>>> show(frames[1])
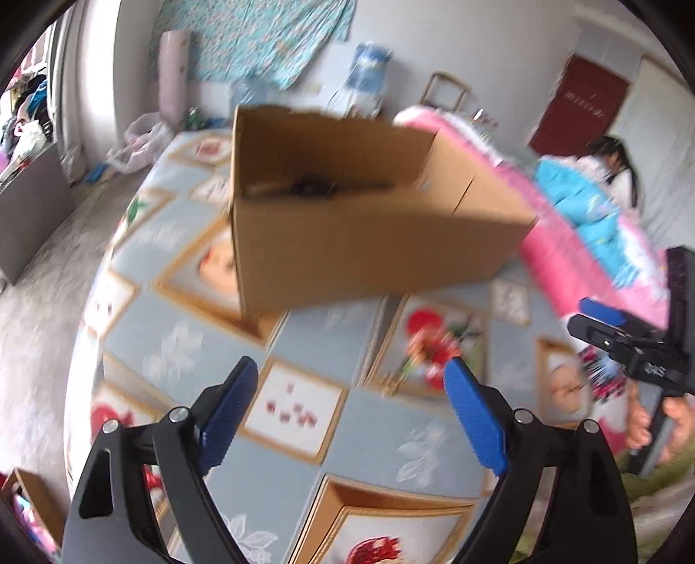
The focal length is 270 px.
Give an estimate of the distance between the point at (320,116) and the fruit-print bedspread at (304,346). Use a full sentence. The distance separating the point at (320,116) and the fruit-print bedspread at (304,346) is roughly 269 millimetres.
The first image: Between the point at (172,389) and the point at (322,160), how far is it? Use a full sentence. The segment joining the point at (322,160) and the point at (172,389) has a length of 320 millimetres.
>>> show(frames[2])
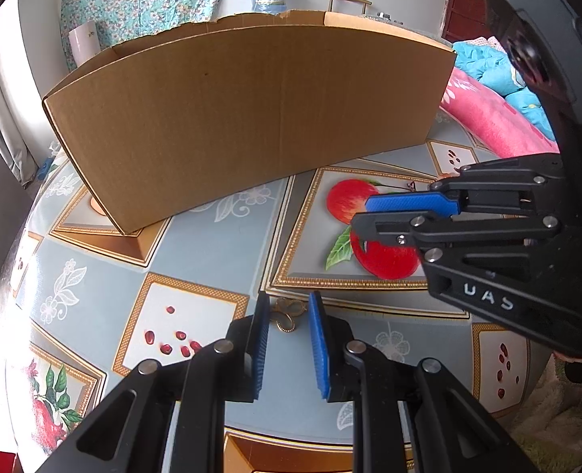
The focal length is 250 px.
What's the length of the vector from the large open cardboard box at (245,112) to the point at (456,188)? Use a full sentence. Taking depth into account, the large open cardboard box at (245,112) and the point at (456,188) are 123 millimetres apart.
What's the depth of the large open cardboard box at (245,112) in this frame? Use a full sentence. The depth of the large open cardboard box at (245,112) is 121 millimetres.
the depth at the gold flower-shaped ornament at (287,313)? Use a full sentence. The gold flower-shaped ornament at (287,313) sits 124 millimetres from the camera.
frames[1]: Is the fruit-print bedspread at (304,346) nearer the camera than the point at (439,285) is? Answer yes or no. Yes.
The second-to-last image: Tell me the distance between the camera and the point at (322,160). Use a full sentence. The scene depth at the point at (322,160) is 330 millimetres.
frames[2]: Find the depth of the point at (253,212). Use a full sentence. The camera is separated from the point at (253,212) by 162 millimetres.
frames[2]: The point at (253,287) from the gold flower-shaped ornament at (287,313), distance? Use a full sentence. Going straight from the point at (253,287) to the gold flower-shaped ornament at (287,313) covers 24 millimetres.
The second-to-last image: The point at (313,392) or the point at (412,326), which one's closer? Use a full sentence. Looking at the point at (412,326) and the point at (313,392), what sits nearer the lens is the point at (313,392).
